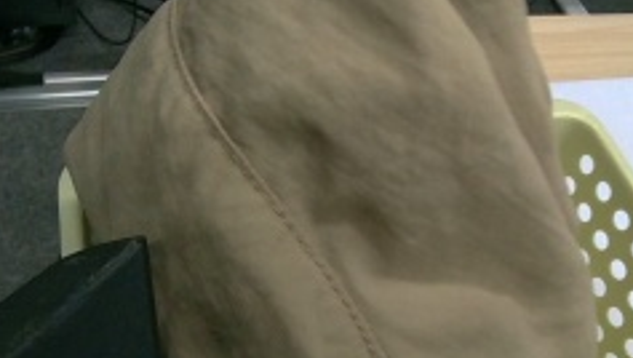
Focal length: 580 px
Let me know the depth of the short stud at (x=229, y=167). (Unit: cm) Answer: Not in this picture.
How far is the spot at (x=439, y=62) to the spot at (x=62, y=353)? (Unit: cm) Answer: 6.7 centimeters.
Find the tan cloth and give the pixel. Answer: (x=356, y=247)
